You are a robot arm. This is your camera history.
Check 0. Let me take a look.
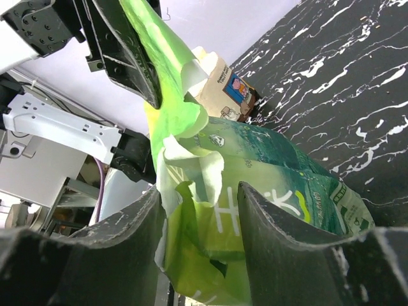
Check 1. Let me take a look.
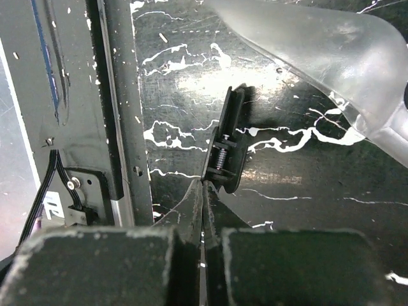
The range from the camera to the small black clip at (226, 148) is 6.2 inches.
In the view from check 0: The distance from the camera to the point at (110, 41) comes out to 8.6 inches.
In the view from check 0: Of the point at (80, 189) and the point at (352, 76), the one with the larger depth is the point at (80, 189).
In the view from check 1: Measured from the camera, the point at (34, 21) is 9.2 inches away.
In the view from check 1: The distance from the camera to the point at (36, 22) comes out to 9.2 inches.
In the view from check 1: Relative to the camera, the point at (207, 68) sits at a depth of 7.5 inches.
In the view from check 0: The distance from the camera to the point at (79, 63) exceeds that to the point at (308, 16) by 8.6 inches.
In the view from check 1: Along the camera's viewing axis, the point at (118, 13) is 8.4 inches out.
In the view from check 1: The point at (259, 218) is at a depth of 8.5 inches.
